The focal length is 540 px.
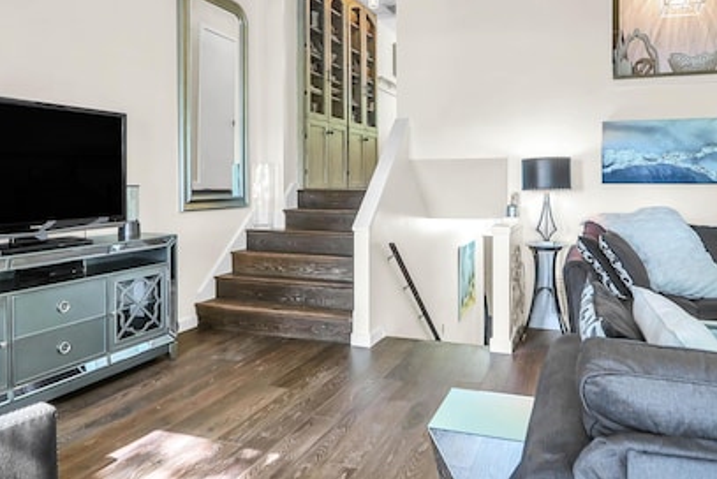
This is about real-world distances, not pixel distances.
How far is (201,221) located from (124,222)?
950 millimetres

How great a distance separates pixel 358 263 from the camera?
3.74m

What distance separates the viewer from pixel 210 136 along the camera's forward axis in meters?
4.51

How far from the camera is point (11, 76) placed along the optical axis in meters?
3.09

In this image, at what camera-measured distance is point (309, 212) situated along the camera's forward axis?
16.0 feet

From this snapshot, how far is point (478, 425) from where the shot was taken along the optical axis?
125cm

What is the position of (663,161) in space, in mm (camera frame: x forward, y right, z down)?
(4007, 2388, -614)

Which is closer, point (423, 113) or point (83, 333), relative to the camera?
point (83, 333)

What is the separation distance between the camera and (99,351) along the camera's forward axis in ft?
10.3

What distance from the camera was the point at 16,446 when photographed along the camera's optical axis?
1380mm

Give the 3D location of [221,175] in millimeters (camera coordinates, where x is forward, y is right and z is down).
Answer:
(4637, -1130, -553)

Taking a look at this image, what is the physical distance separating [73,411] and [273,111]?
303cm

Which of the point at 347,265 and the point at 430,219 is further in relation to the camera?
the point at 430,219

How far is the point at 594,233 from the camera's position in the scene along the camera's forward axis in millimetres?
3183

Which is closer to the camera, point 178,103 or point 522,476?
point 522,476

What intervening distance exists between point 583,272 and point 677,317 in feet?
4.77

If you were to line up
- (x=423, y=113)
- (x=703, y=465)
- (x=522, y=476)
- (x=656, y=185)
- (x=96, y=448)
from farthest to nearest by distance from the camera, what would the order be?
1. (x=423, y=113)
2. (x=656, y=185)
3. (x=96, y=448)
4. (x=522, y=476)
5. (x=703, y=465)

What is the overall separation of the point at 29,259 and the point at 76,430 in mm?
836

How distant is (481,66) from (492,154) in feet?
2.54

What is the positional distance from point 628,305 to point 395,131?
9.52ft

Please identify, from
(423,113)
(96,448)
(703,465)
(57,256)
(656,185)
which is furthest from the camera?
(423,113)

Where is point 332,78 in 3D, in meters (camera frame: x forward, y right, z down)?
(5.90, -0.28, -1.79)

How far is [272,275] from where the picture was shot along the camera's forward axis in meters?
4.51
